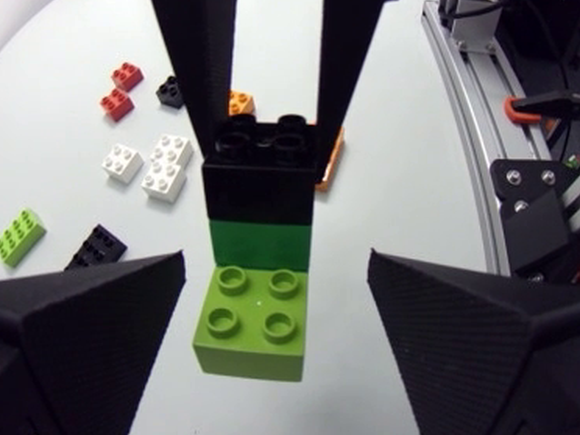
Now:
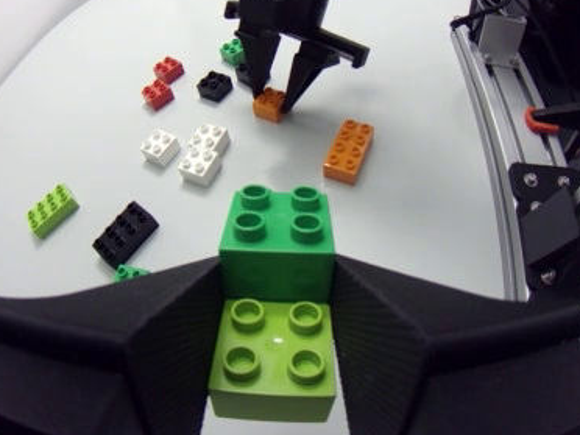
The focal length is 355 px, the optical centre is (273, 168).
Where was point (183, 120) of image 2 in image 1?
[144, 132]
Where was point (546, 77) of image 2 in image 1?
[520, 53]
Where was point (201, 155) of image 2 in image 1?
[164, 170]
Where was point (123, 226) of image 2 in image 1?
[91, 252]
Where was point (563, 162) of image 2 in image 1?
[546, 154]
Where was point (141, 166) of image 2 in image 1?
[104, 184]
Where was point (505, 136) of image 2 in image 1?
[485, 129]
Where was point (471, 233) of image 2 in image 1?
[453, 235]
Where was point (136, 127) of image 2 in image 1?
[96, 141]
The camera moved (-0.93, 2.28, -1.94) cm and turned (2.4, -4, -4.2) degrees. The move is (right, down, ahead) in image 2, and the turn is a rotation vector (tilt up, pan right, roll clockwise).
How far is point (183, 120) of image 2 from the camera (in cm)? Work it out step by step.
Match in image 1: (144, 132)
Lens distortion: too large to triangulate
Estimated depth ≈ 41.6 cm
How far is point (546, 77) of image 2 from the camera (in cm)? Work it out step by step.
Match in image 1: (520, 53)
Lens distortion: too large to triangulate
Estimated depth ≈ 140.1 cm
